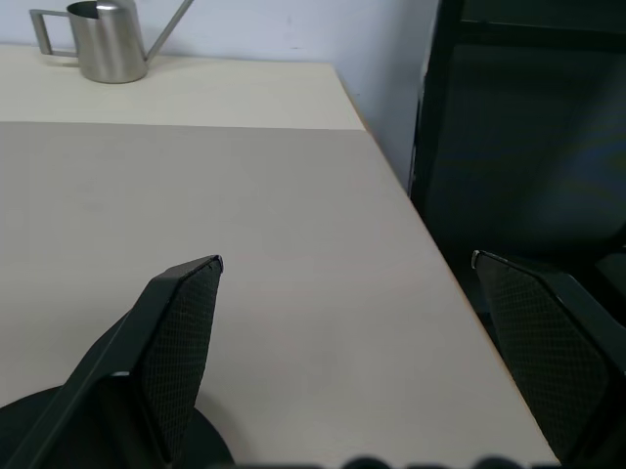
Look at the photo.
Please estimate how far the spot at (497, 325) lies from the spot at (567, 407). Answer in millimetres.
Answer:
28
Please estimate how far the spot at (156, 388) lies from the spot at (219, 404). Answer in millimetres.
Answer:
164
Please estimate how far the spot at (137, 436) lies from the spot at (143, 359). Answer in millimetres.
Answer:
14
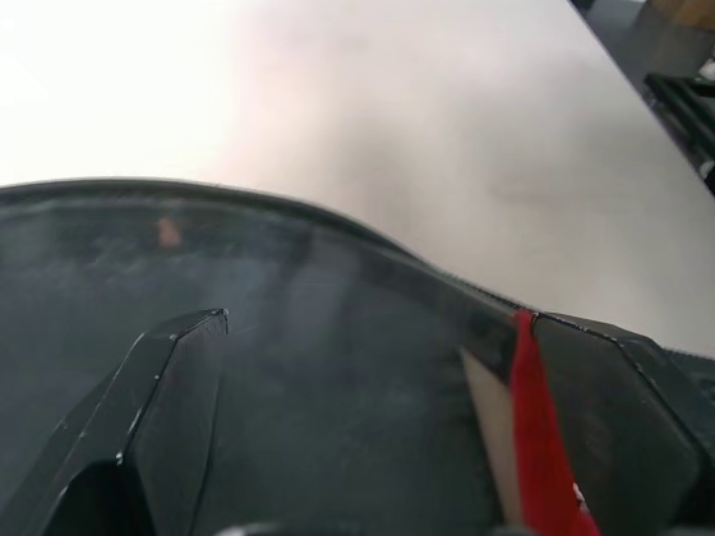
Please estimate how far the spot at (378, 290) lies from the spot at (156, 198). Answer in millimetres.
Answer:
76
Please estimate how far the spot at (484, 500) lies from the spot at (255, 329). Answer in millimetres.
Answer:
67
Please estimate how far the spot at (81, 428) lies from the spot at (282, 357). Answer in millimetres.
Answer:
67
